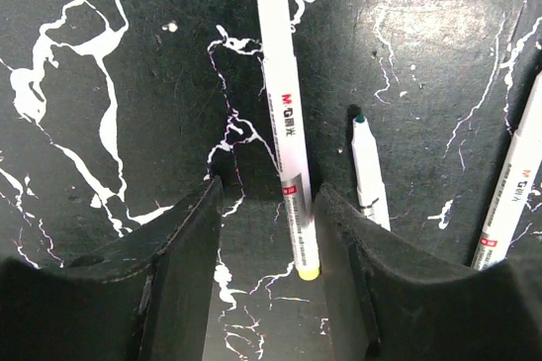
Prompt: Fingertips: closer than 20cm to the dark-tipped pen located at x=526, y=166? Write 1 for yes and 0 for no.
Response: 1

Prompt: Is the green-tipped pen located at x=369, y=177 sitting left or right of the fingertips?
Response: Right.

